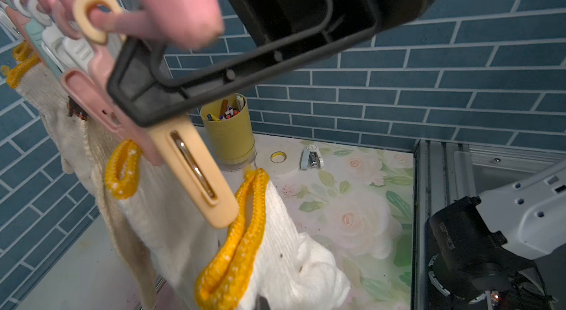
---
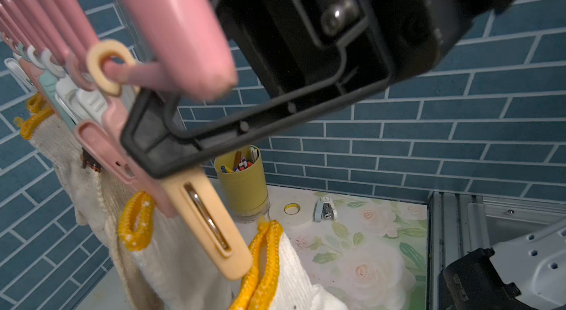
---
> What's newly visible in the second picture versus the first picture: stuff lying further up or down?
up
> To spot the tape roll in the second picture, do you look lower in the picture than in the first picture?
yes
